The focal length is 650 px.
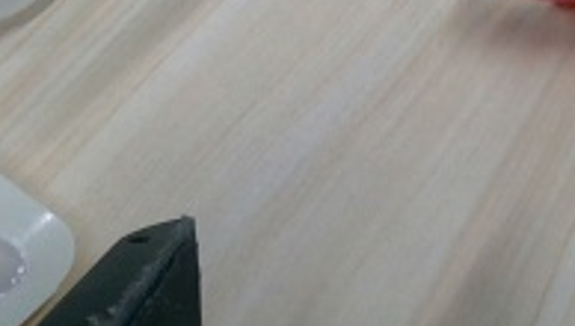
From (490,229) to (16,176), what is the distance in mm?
107

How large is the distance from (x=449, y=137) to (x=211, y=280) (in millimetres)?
65

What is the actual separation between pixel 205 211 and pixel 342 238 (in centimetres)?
3.1

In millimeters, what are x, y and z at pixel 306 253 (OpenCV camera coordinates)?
(4, 20, 139)

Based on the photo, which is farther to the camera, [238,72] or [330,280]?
[238,72]

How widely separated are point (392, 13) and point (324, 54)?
23 millimetres

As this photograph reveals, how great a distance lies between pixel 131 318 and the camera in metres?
0.073

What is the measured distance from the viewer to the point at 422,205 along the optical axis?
14.5 cm

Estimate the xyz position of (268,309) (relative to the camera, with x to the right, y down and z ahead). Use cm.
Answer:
(-0.4, 3.1, 13.3)

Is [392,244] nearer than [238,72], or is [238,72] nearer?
[392,244]

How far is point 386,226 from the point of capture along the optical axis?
5.61 inches

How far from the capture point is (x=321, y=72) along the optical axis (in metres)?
0.164

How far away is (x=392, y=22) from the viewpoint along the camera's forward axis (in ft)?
0.565

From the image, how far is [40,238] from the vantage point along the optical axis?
0.142m

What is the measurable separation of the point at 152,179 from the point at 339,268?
47mm

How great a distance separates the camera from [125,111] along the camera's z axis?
6.23 inches

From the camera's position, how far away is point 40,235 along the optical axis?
0.142 meters

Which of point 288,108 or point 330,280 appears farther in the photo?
point 288,108

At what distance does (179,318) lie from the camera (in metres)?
0.087

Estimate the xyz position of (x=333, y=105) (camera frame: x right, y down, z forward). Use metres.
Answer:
(0.012, -0.014, 0.159)

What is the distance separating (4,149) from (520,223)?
0.388 ft
